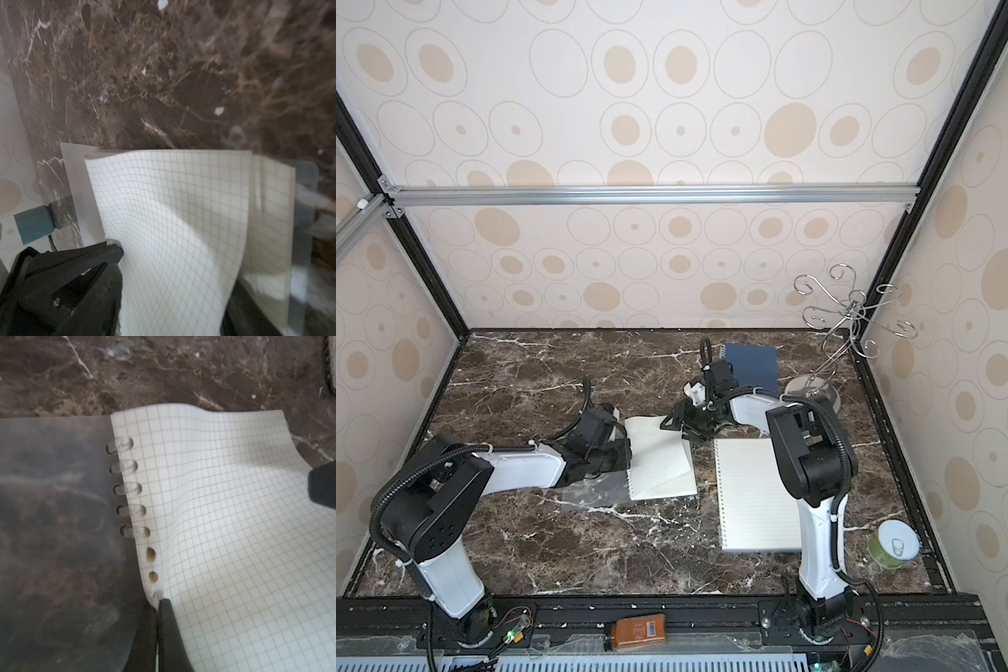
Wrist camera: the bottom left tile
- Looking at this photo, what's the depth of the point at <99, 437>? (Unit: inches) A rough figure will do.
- 4 inches
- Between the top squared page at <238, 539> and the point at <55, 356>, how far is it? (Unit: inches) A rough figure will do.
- 5 inches
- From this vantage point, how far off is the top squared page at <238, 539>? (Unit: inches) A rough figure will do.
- 5 inches
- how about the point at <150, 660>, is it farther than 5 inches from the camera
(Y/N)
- N
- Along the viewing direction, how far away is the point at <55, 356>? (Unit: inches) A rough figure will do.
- 3 inches
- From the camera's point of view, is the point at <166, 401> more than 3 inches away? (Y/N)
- Y
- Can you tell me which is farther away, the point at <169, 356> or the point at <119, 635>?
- the point at <169, 356>
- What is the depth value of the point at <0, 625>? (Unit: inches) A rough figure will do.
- 3 inches
